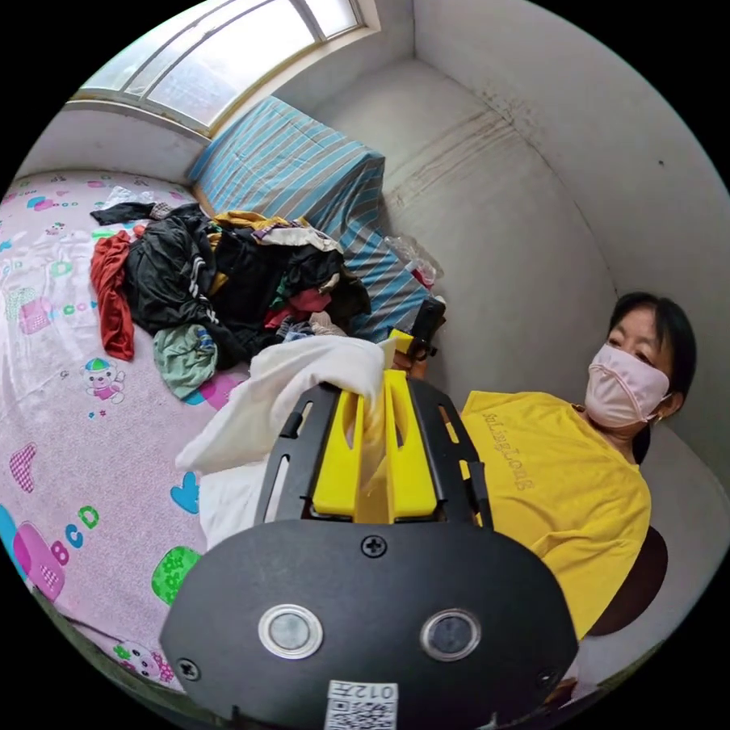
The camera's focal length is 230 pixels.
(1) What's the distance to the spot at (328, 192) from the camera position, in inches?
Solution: Roughly 51 in.
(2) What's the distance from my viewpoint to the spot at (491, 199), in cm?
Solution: Roughly 171 cm.
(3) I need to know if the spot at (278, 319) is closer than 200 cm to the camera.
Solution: Yep.
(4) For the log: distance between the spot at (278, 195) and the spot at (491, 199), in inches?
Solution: Roughly 77 in.
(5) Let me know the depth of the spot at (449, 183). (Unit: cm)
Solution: Roughly 175 cm.
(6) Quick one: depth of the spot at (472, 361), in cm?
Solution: Roughly 238 cm.
